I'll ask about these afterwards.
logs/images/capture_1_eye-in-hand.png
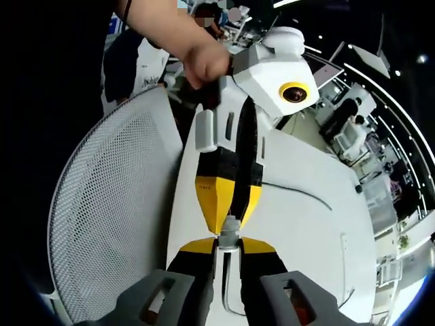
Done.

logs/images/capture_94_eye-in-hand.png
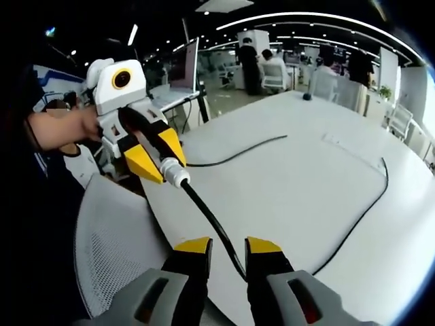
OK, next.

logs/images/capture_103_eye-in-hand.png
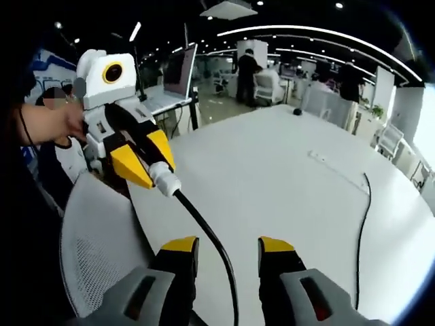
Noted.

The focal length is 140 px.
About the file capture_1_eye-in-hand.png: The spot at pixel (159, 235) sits 23.1 cm from the camera.
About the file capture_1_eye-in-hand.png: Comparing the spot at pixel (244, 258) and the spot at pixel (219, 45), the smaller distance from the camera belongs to the spot at pixel (244, 258).
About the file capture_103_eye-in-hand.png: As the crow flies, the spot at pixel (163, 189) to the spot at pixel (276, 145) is 51.0 cm.
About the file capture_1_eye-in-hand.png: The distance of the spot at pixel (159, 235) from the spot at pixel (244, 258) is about 22.1 cm.
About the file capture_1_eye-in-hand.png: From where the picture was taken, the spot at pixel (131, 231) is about 18.2 cm away.
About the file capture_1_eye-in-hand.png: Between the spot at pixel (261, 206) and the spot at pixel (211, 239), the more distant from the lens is the spot at pixel (261, 206).
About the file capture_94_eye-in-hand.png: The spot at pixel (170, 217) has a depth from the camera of 30.0 cm.
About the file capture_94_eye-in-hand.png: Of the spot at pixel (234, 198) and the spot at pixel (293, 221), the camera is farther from the spot at pixel (234, 198).
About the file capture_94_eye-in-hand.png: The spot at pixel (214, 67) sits 416.1 cm from the camera.
